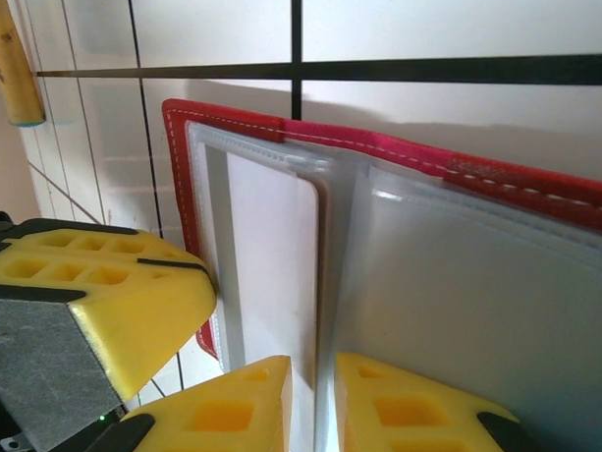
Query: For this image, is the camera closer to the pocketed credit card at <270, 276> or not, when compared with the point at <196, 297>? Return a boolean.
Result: True
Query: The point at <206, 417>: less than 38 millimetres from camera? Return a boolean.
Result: False
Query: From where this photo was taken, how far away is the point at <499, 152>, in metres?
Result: Roughly 0.062 metres.
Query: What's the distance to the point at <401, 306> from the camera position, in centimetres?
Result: 7.6 centimetres, roughly.
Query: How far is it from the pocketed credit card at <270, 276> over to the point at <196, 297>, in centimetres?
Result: About 3.5 centimetres, straight-line.
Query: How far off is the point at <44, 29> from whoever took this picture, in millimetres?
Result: It's about 263 millimetres away.
